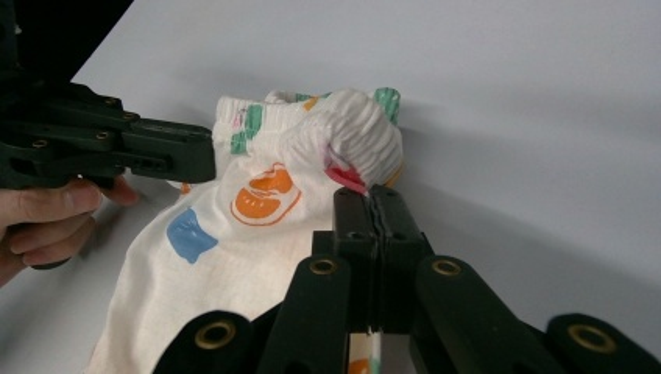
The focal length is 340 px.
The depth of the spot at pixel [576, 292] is 9.5 centimeters.
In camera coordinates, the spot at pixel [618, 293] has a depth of 9.0 centimeters.
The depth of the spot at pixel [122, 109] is 18.1 centimeters.
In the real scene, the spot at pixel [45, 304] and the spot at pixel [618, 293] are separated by 30.8 centimeters, point to point.
